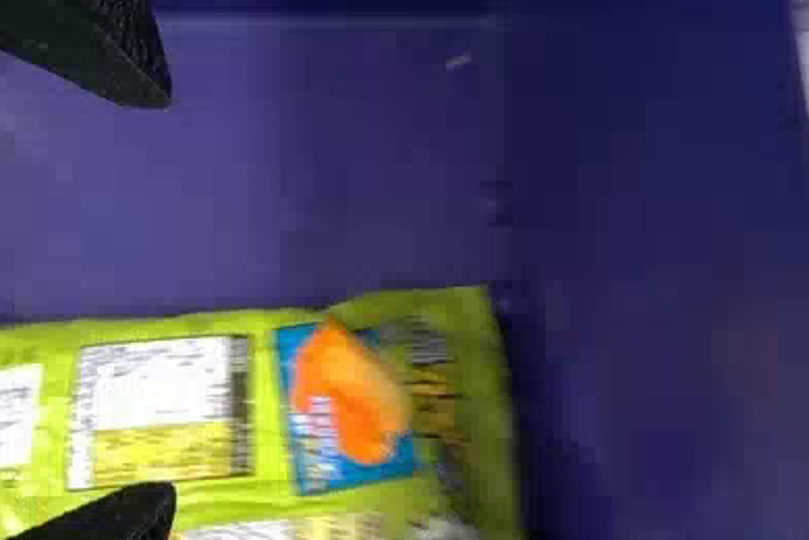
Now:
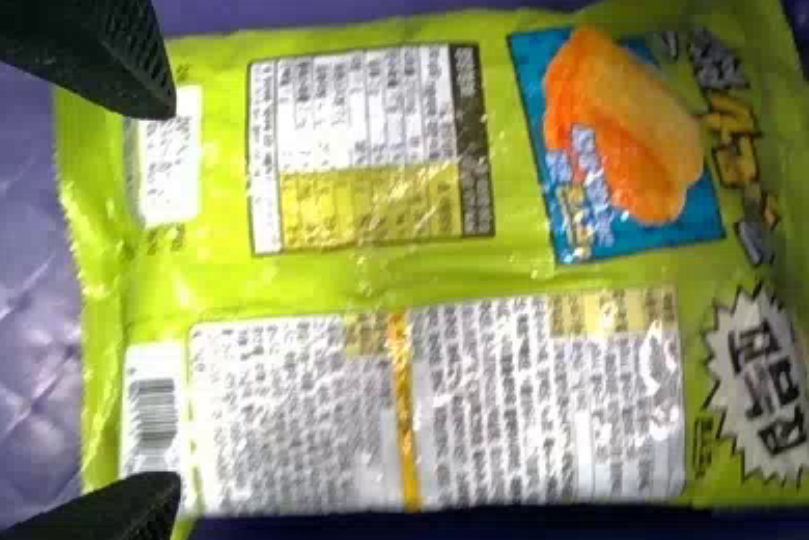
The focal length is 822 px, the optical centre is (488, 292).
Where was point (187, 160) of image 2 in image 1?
[25, 420]
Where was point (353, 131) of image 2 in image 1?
[152, 399]
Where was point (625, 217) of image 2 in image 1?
[350, 460]
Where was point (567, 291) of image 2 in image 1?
[304, 516]
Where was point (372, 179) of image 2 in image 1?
[163, 434]
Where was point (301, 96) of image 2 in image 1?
[116, 373]
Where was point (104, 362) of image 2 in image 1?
out of view
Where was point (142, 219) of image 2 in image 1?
out of view
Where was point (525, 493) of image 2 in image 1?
out of view
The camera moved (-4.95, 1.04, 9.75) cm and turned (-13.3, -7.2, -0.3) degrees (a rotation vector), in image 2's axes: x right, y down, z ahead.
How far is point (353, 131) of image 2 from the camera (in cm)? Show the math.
Same point in image 1: (152, 399)
Lens distortion: small
Without the rotation = (152, 399) rotated by (13.3, 7.2, 0.3) degrees = (268, 205)
Shift in x = 268 - 353 = -85 px
Pixels from centre = 268 - 488 = -220 px
Depth = (focal length * move right - pixels from centre * move ahead) / shift = (822 * (-4.95) - (-220) * 9.75) / (-85) = (-4068.9 - (-2145)) / (-85) = -1923.9 / (-85) = 22.6 cm
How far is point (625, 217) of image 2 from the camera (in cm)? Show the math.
Same point in image 1: (350, 460)
Lens distortion: small
Without the rotation = (350, 460) rotated by (13.3, 7.2, 0.3) degrees = (456, 265)
Shift in x = 456 - 625 = -169 px
Pixels from centre = 456 - 488 = -32 px
Depth = (focal length * move right - pixels from centre * move ahead) / shift = (822 * (-4.95) - (-32) * 9.75) / (-169) = (-4068.9 - (-312)) / (-169) = -3756.9 / (-169) = 22.2 cm
